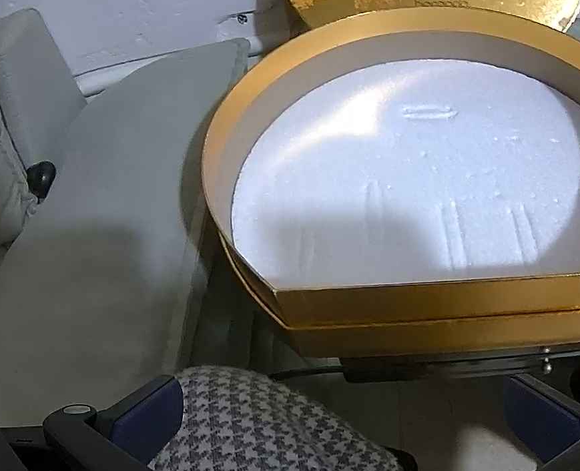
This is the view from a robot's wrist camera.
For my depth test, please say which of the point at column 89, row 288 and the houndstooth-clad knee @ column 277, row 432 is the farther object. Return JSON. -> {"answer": "point at column 89, row 288"}
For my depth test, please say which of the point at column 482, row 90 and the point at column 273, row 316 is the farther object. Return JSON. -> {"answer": "point at column 482, row 90"}
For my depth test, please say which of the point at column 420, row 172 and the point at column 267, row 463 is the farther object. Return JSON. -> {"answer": "point at column 420, row 172"}
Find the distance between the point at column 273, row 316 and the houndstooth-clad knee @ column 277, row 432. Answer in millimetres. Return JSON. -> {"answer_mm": 71}
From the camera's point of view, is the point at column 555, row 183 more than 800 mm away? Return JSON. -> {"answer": false}
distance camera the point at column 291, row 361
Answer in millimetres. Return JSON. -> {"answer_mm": 347}
